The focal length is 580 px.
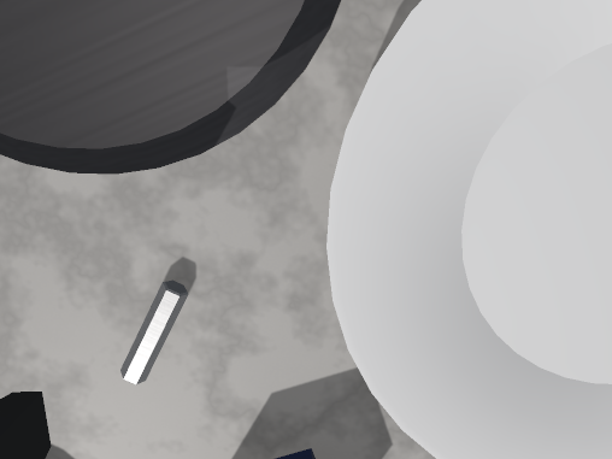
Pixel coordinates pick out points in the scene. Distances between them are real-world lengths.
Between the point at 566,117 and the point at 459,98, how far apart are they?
1.50 inches

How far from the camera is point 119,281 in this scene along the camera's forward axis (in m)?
0.21

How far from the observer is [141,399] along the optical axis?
22.1 centimetres

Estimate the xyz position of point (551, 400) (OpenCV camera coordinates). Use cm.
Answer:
(9.0, 6.3, 21.5)

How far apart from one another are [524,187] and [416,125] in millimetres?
45

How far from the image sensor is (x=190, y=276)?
206 mm

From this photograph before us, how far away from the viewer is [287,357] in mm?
217

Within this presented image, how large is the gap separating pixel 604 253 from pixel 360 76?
10.4 centimetres

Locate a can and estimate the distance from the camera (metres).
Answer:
(117, 39), 0.066 metres

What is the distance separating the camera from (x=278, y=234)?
202 millimetres

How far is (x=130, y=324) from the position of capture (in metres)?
0.21

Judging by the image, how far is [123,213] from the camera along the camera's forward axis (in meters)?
0.20

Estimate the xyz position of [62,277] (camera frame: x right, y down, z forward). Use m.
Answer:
(-0.087, 0.017, 0.206)

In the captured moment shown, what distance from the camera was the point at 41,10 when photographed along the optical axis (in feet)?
0.21

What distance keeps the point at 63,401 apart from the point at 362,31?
6.82 inches

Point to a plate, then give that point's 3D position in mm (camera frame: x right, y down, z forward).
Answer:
(527, 219), at (75, -3, 198)
